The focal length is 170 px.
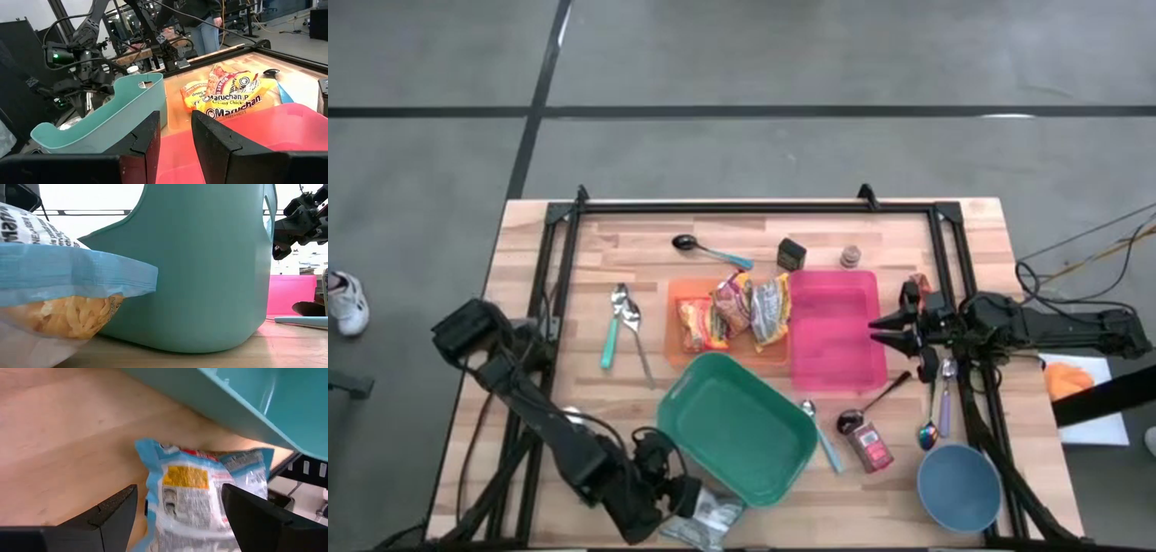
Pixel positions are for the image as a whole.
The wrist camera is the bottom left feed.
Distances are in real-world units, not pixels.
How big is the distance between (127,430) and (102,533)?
0.270 feet

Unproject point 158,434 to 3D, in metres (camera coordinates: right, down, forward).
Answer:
(-0.006, -0.023, 0.141)

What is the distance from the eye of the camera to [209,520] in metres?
0.121

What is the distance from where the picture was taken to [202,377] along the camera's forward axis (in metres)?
0.067

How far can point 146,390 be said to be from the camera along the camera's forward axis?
12.6cm

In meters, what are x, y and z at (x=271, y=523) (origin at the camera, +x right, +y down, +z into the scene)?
(0.041, 0.024, 0.063)

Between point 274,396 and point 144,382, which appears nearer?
point 144,382

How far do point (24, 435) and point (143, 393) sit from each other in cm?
8.0

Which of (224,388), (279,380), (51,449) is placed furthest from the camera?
(279,380)

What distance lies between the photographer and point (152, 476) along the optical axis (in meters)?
0.119

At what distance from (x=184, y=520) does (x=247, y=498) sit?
52 millimetres

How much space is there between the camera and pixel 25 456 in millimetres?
97

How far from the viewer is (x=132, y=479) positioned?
0.450 ft

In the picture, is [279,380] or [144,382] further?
[279,380]

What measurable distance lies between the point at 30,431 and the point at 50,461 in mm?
20

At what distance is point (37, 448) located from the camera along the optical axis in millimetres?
99

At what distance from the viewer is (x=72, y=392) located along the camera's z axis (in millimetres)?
102
